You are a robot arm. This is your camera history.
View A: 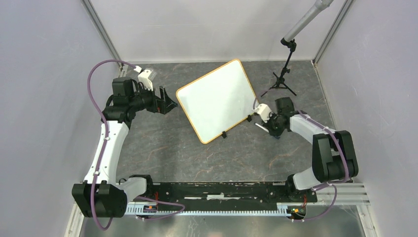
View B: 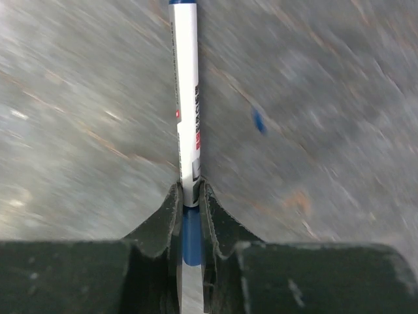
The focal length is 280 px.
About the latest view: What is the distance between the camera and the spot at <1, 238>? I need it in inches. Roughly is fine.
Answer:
6 in
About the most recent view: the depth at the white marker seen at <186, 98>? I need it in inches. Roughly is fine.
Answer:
5 in
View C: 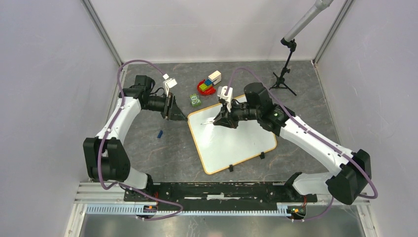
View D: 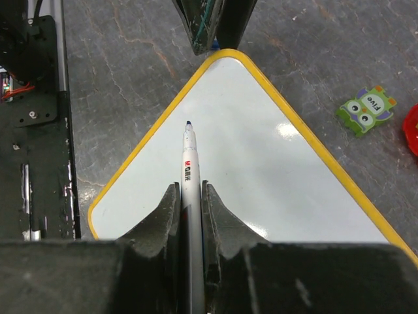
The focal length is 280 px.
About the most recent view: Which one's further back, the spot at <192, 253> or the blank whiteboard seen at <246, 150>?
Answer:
The blank whiteboard seen at <246, 150>
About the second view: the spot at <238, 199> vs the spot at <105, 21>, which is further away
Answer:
The spot at <238, 199>
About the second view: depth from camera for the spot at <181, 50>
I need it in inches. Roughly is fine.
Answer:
4 in
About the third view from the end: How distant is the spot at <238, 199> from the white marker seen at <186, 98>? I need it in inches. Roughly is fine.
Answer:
3 in
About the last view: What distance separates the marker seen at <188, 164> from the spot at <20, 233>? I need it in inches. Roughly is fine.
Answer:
13 in
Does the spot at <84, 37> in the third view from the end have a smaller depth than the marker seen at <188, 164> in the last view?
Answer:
Yes
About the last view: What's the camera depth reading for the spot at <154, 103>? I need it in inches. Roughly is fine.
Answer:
17 in
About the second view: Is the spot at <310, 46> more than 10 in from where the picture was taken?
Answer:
No
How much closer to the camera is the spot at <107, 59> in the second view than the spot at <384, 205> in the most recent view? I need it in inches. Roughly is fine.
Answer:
10 in
